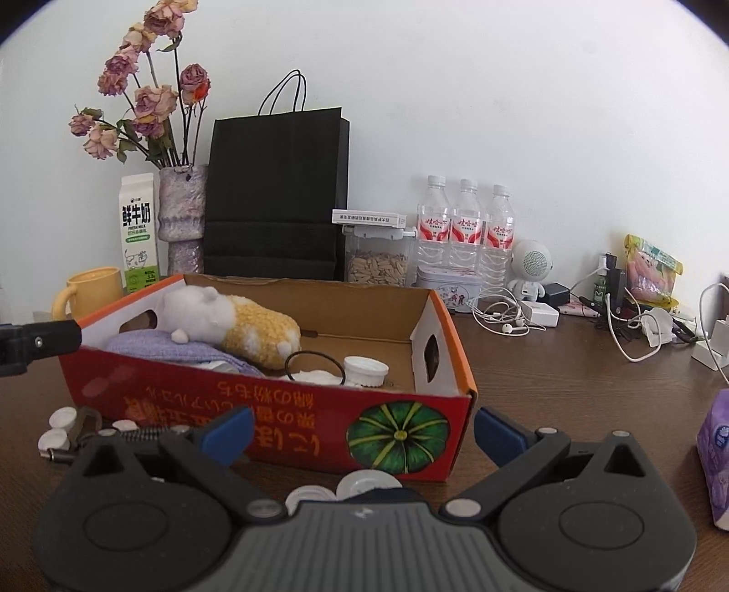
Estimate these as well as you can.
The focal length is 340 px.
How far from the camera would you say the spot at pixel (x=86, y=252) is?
719 mm

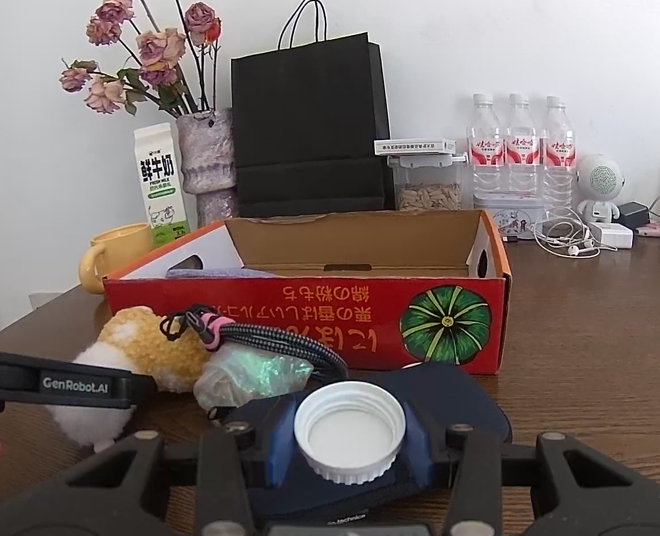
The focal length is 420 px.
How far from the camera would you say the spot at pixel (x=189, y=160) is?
719 mm

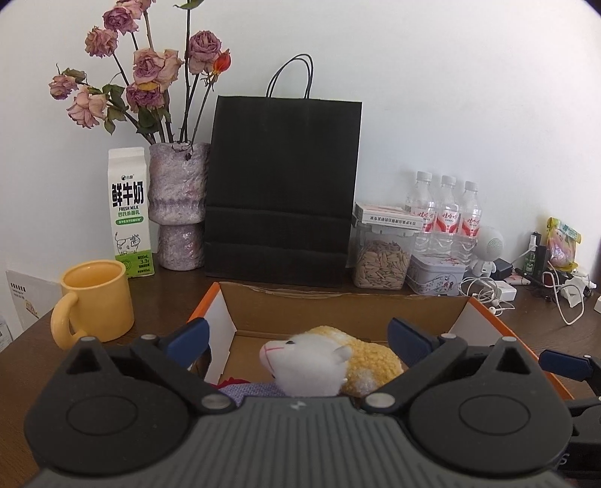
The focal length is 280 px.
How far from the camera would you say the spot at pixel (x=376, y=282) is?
498 mm

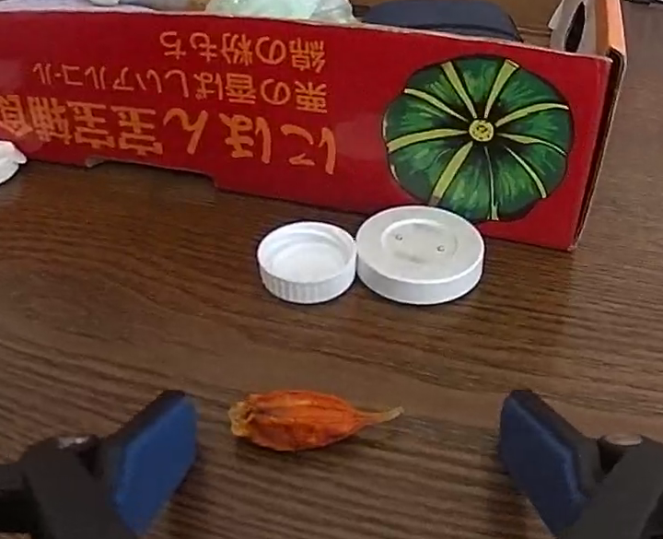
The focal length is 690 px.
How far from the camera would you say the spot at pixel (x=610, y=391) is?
175 mm

